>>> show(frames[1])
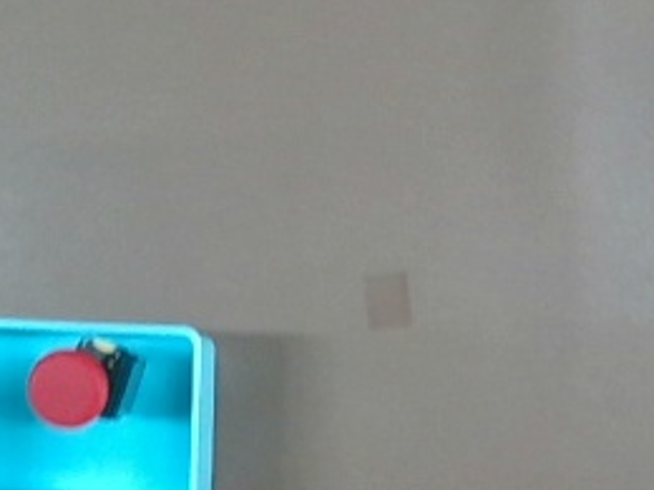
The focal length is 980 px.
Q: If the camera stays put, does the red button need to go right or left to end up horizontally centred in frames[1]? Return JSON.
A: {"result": "right"}
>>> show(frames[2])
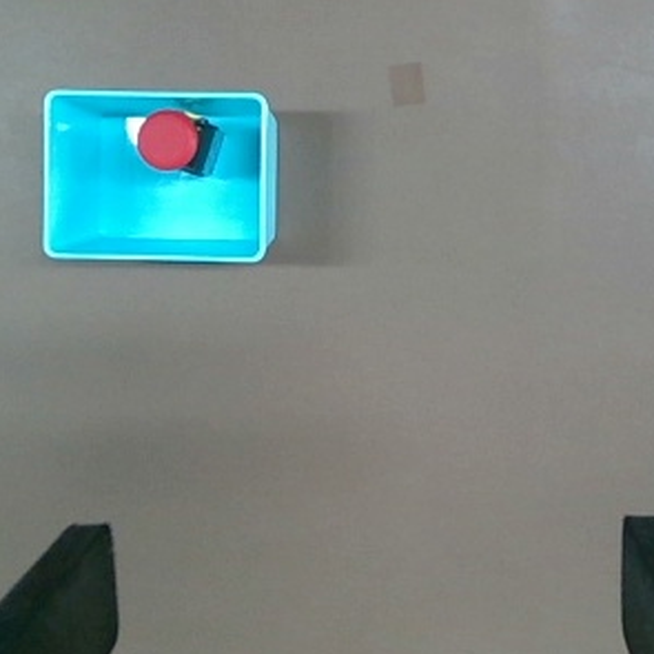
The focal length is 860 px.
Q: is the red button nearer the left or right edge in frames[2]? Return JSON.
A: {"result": "left"}
